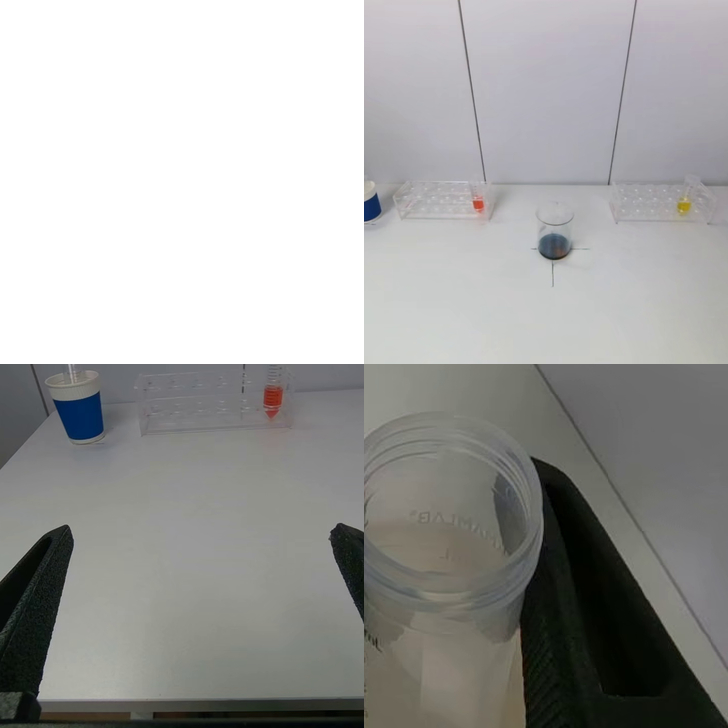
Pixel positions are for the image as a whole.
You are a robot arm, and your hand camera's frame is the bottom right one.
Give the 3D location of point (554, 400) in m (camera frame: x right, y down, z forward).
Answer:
(0.002, -0.056, 0.276)

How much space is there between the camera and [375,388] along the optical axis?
270 mm

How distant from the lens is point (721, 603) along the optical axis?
22.7 centimetres

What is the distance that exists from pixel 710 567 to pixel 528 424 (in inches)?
3.50

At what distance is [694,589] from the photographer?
23.9 centimetres

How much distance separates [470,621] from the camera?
0.106 m

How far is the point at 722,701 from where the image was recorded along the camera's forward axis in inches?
9.36

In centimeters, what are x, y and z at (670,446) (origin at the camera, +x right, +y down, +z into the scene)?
(3.4, -2.9, 21.4)

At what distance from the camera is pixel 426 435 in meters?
0.117

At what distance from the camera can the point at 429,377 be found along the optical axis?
0.276 meters

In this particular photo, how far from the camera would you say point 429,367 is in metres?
0.278

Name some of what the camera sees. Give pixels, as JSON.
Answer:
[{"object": "empty clear tube", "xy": [438, 547]}]
